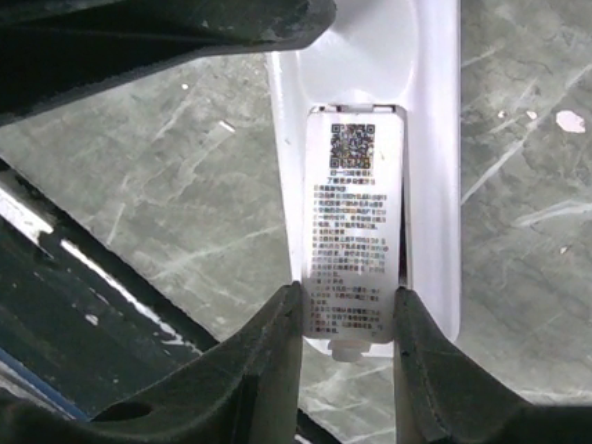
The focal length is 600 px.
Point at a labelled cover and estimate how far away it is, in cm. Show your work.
Position in the image: (353, 213)
Opposite edges: (348, 345), (357, 109)
Apparent size = √((357 − 348)² + (345 − 109)²) = 236 px
True size ≈ 5.6 cm
Depth = focal length × true size / apparent size = 600 × 5.6 / 236 = 14.2 cm
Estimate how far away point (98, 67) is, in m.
0.095
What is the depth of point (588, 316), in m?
0.183
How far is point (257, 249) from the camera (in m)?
0.192
